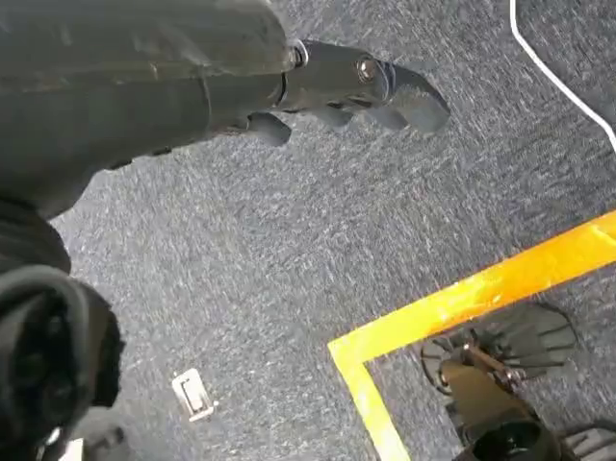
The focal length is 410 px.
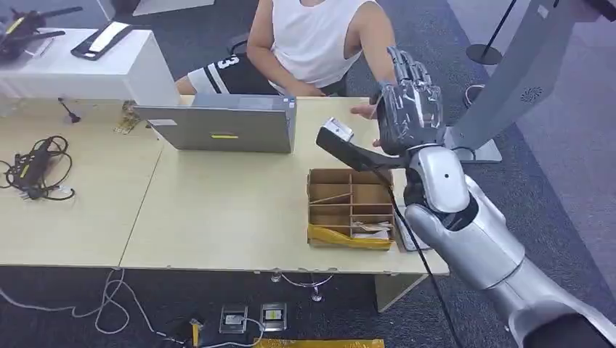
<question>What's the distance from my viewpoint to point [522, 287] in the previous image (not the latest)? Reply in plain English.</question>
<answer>0.584 metres from the camera.</answer>
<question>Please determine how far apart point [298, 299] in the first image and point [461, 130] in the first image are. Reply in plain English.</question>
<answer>About 0.447 metres apart.</answer>
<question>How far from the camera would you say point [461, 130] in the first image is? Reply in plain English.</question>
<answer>Point [461, 130] in the first image sits about 0.618 metres away.</answer>
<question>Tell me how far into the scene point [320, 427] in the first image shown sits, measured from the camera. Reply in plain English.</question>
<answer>About 0.841 metres from the camera.</answer>
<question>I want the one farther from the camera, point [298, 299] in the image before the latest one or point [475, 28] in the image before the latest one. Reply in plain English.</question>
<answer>Farther: point [298, 299] in the image before the latest one</answer>
